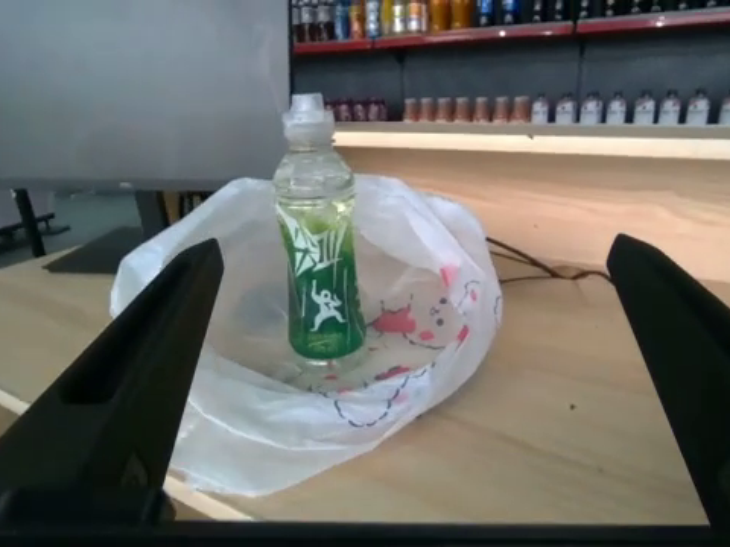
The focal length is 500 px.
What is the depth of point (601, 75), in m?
1.912
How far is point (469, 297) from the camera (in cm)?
47.4
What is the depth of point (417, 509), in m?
0.317
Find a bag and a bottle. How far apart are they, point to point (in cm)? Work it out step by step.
Bag: pixel (279, 423), depth ≈ 37.1 cm
Bottle: pixel (312, 177), depth ≈ 39.1 cm
Gap across the image ≈ 18.8 cm
Depth gap = 39.1 − 37.1 = 2.0 cm
Straight-line distance = √(gap across the image² + depth gap²) = √(18.8² + 2.0²) = 18.9 cm
